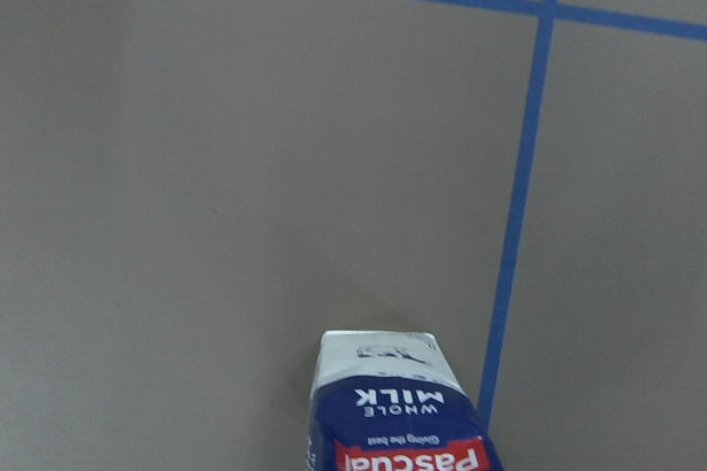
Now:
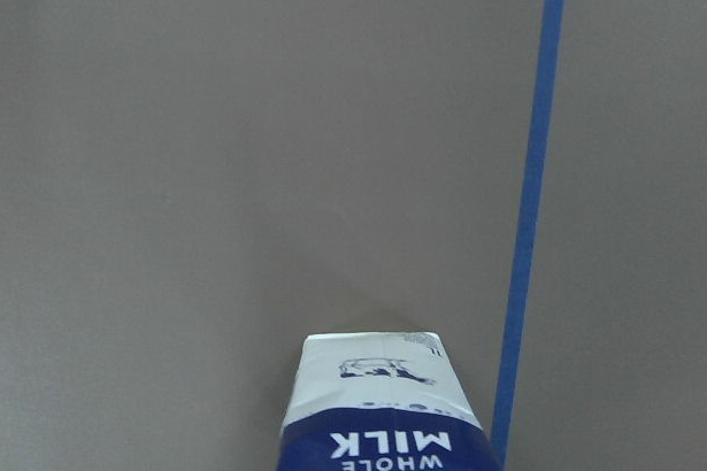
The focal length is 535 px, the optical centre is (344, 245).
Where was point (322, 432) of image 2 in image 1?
[349, 389]
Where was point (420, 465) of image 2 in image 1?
[421, 411]
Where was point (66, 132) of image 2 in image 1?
[137, 154]
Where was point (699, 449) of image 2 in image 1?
[648, 444]
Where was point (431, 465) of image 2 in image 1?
[430, 411]
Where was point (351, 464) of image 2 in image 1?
[371, 409]
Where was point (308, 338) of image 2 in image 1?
[326, 333]
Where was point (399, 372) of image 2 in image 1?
[404, 356]
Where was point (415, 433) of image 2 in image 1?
[417, 391]
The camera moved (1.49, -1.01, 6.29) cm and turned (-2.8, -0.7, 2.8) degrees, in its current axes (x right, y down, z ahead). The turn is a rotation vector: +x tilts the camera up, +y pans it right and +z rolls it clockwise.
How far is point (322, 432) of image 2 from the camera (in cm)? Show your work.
In image 1: (349, 389)
Lens distortion: small
Without the rotation = (349, 389) rotated by (2.8, 0.7, -2.8) degrees = (362, 361)
Parallax in y = 361 − 432 = -71 px
Pixels from centre = 361 − 245 = 116 px
Depth = (focal length × move down − pixels from centre × move ahead) ÷ parallax = (535 × (-1.01) − 116 × 6.29) ÷ (-71) = (-540.35 − 729.64) ÷ (-71) = -1269.99 ÷ (-71) = 17.9 cm
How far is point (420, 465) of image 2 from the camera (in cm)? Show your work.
In image 1: (421, 411)
Lens distortion: small
Without the rotation = (421, 411) rotated by (2.8, 0.7, -2.8) degrees = (434, 379)
Parallax in y = 379 − 465 = -86 px
Pixels from centre = 379 − 245 = 134 px
Depth = (focal length × move down − pixels from centre × move ahead) ÷ parallax = (535 × (-1.01) − 134 × 6.29) ÷ (-86) = (-540.35 − 842.86) ÷ (-86) = -1383.21 ÷ (-86) = 16.1 cm
